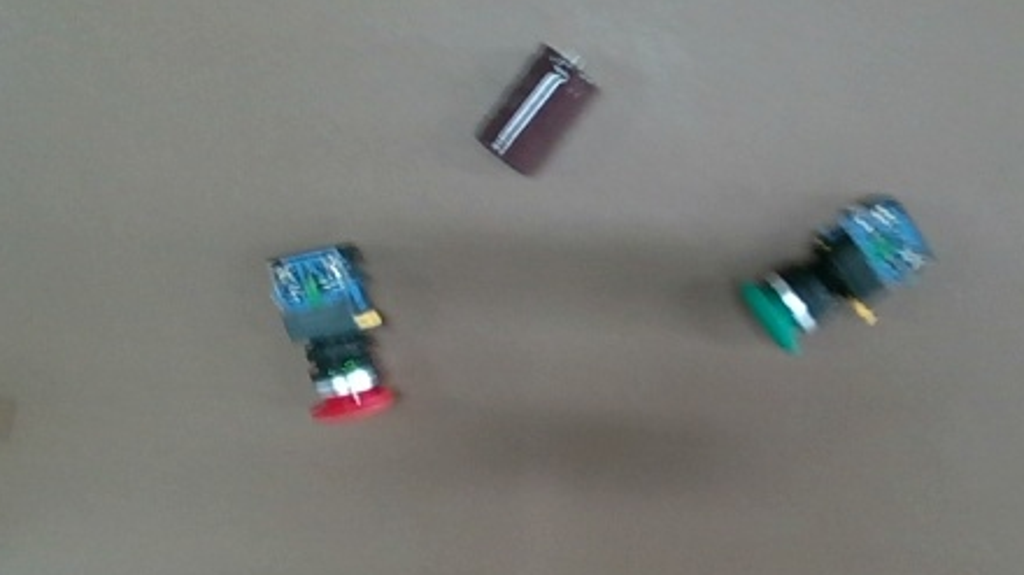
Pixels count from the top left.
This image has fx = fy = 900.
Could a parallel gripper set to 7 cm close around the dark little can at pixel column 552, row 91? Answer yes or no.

Yes

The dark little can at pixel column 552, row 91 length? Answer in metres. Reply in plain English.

Tip to tip, the dark little can at pixel column 552, row 91 measures about 0.054 m.

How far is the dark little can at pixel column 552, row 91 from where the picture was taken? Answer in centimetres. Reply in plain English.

The depth of the dark little can at pixel column 552, row 91 is 38.8 cm.

